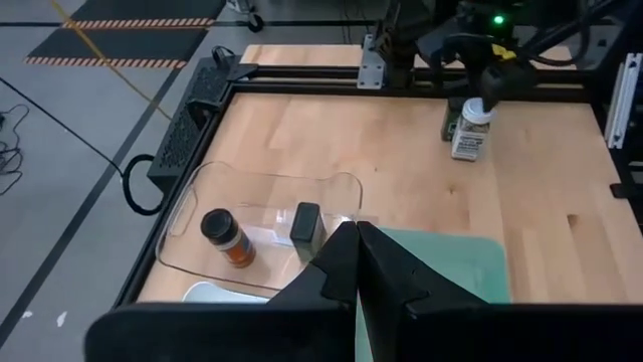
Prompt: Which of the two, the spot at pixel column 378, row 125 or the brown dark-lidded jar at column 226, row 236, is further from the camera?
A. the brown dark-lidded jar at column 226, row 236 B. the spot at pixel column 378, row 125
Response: B

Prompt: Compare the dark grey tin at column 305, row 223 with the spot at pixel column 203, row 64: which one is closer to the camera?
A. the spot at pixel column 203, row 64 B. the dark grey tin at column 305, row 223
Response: B

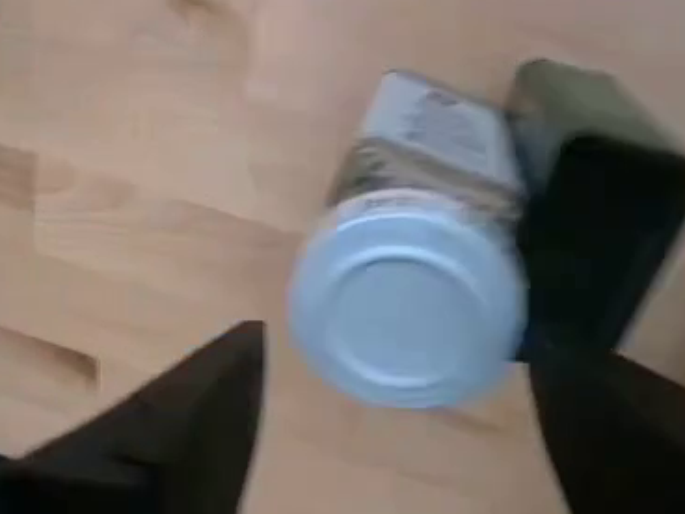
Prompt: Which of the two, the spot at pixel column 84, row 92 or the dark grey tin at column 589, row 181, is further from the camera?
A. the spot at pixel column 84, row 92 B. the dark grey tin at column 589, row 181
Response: A

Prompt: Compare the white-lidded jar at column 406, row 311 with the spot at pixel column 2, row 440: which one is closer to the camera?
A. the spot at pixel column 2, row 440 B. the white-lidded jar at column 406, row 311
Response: B

